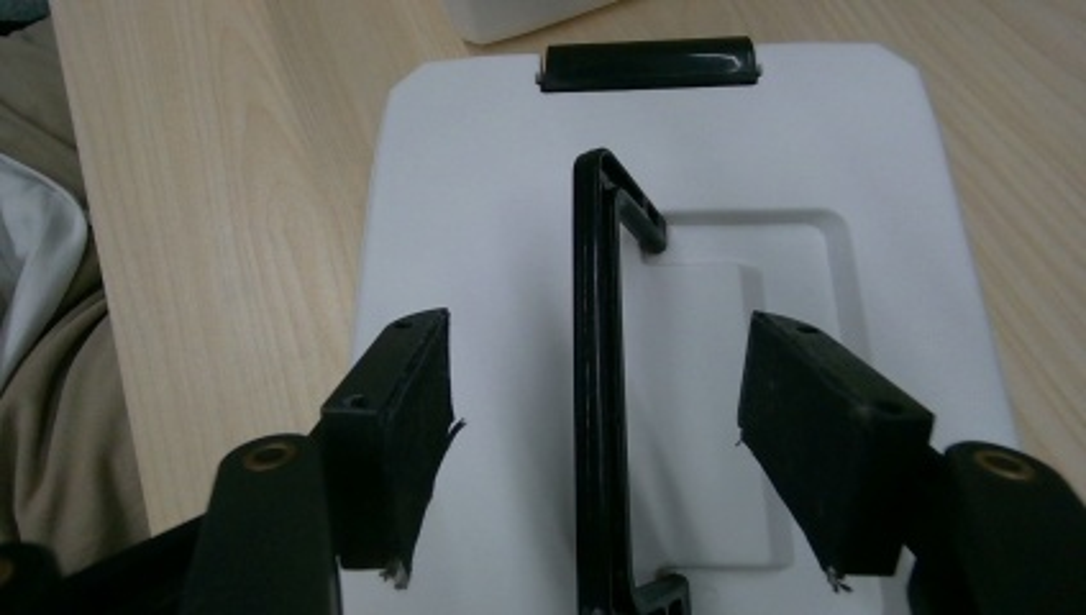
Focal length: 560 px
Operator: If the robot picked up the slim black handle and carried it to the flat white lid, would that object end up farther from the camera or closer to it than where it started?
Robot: farther
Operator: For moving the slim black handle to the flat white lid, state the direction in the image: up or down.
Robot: up
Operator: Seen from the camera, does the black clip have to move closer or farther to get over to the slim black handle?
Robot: closer
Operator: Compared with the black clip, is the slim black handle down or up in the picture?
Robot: down
